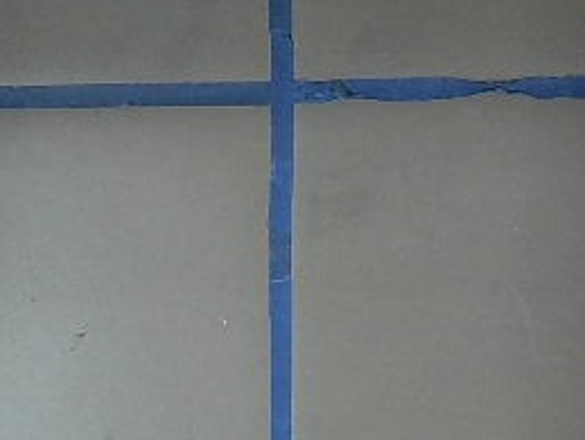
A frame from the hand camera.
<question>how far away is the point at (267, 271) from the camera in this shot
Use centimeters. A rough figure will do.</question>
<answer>The camera is 48 cm from the point at (267, 271).</answer>
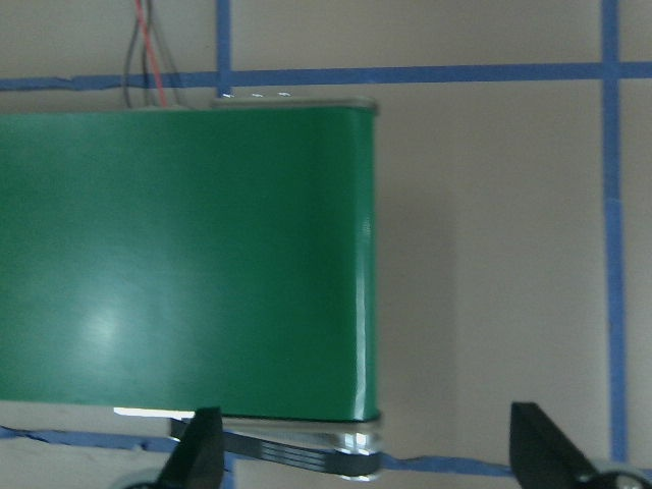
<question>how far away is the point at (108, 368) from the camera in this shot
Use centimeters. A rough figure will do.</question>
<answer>The camera is 25 cm from the point at (108, 368).</answer>
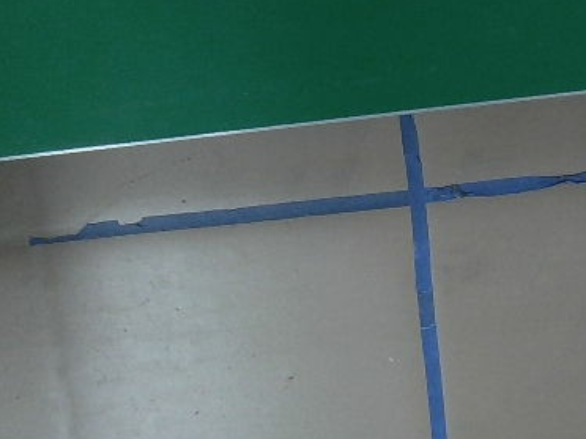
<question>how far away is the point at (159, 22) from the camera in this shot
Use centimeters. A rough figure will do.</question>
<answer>The camera is 40 cm from the point at (159, 22).</answer>
